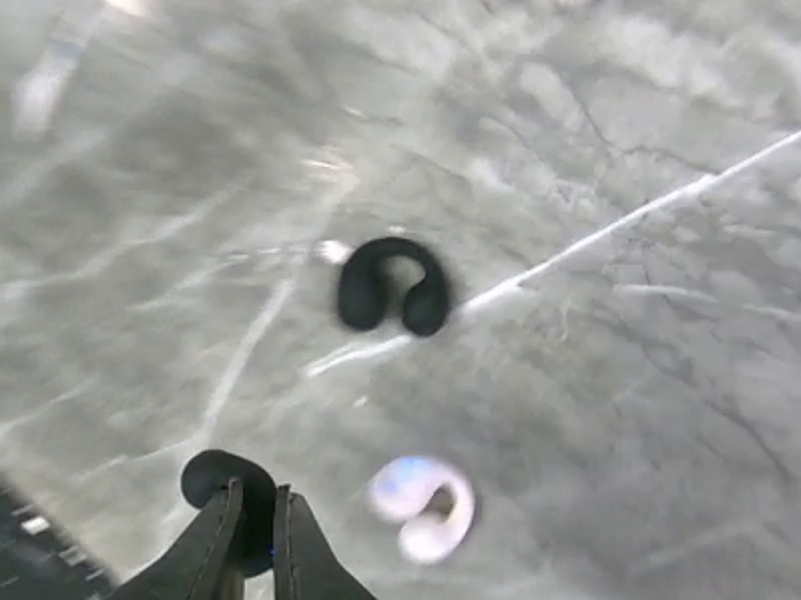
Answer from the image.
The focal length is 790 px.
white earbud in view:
true
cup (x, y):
no cup in view
